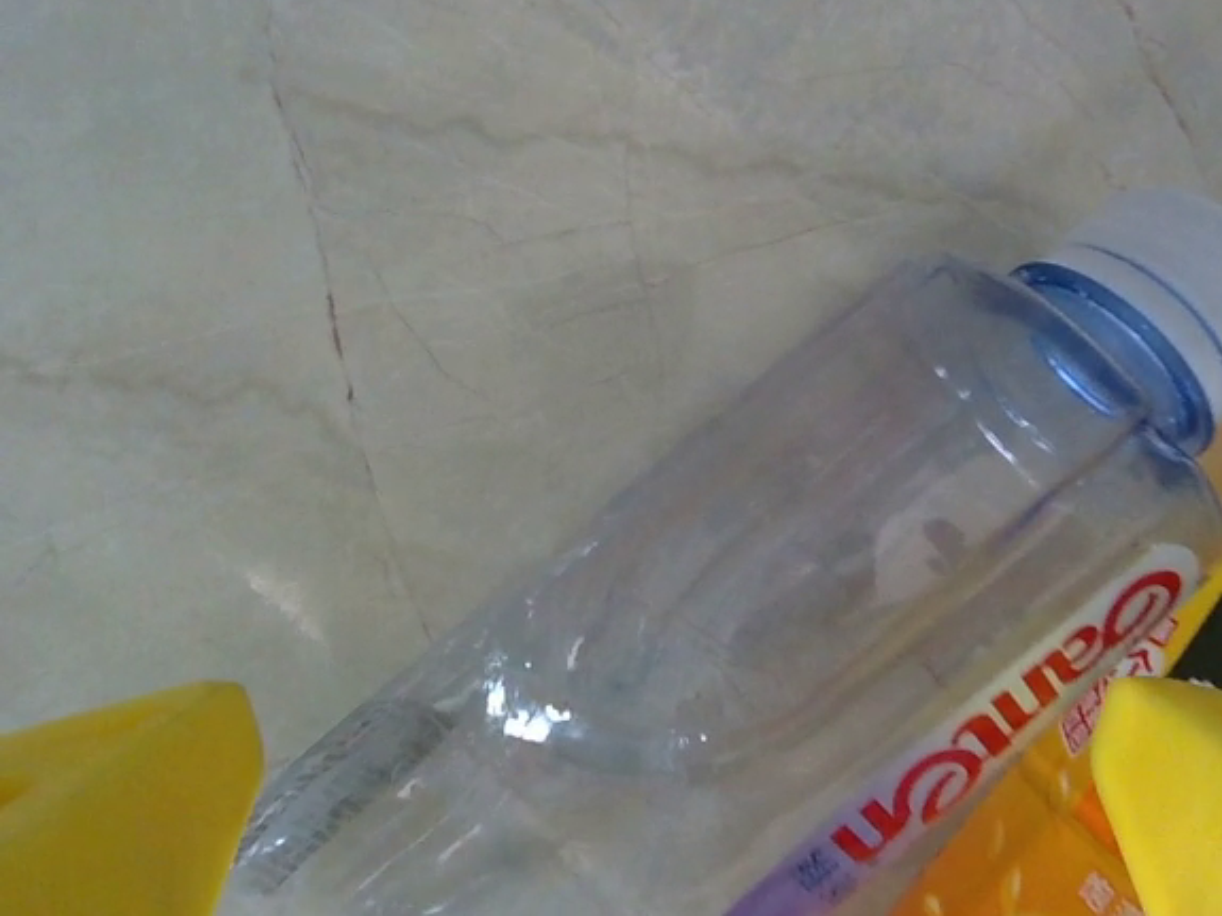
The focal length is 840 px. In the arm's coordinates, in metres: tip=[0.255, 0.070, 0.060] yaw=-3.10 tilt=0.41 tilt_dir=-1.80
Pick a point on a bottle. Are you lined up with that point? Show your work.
Bottle: at (744, 704)
Spot straight below the gripper: (639, 599)
Gap right in the picture ~ 0.017 m
Gap up in the picture ~ -0.018 m
Picture right, in the arm's axes = (cos(yaw), sin(yaw)) = (cos(-3.10), sin(-3.10)) = (-0.999, -0.042)
Picture up, in the arm's axes = (-sin(yaw), cos(yaw)) = (0.042, -0.999)
Move = gap right * picture right + gap up * picture up = 0.017 * (-0.999, -0.042) + (-0.018) * (0.042, -0.999) = (-0.018, 0.017) m
New position = tip + move = (0.255, 0.070) + (-0.018, 0.017) = (0.237, 0.087) m
Distance to move = sqrt((-0.018)**2 + 0.017**2) = 0.025 m
Lined up (within 0.02 m)? 0.025 >= 0.02, so no
